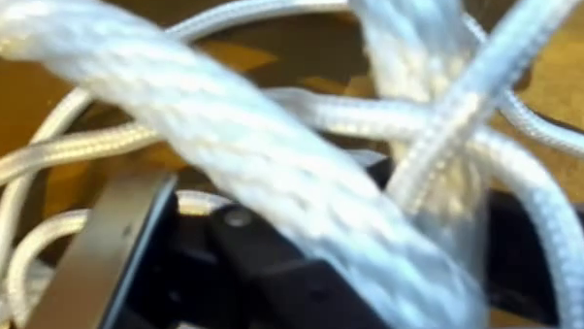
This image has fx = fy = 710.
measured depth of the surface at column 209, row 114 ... 0.130m
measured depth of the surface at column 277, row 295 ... 0.099m
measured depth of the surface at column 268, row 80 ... 0.195m
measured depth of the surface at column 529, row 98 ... 0.196m
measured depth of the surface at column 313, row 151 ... 0.129m
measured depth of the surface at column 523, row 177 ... 0.136m
